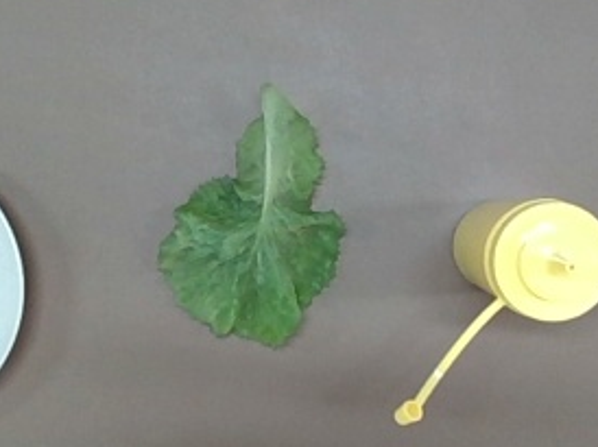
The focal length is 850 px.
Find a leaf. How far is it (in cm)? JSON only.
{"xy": [247, 258], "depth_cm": 58.0}
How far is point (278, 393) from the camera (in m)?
0.60
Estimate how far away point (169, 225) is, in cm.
59.9
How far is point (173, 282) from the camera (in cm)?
59.3
